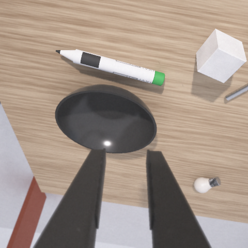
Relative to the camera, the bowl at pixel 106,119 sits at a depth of 15.1 inches.
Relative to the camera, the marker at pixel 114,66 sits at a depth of 11.3 inches.
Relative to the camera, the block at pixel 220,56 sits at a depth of 9.3 inches.
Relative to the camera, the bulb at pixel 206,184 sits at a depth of 18.8 inches.
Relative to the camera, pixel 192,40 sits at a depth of 10.4 inches.
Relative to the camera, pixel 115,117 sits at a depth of 14.8 inches.
